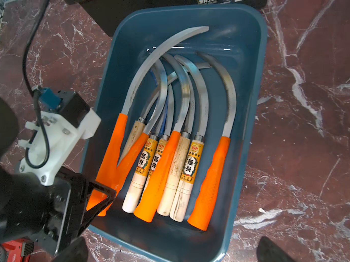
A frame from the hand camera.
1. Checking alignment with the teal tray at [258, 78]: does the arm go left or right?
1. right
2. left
1
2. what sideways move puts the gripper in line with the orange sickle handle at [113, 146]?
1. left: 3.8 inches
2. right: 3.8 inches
1
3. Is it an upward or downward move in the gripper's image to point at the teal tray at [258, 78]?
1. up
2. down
1
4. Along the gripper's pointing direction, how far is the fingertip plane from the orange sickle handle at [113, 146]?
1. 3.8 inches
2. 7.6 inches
2
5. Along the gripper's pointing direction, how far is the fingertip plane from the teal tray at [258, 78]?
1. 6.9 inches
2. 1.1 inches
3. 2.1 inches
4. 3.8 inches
1
